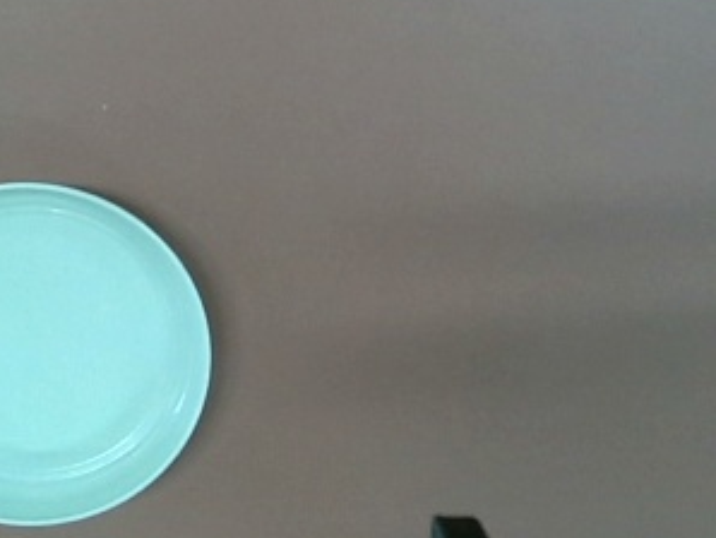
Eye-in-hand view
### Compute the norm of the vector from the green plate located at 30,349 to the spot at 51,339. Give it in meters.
0.014 meters

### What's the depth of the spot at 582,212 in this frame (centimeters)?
56.0 centimeters

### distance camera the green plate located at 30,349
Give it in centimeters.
51.7 centimeters

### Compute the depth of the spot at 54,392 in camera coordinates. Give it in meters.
0.526 meters

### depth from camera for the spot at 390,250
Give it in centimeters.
54.4 centimeters

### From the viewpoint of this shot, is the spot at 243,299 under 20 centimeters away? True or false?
false

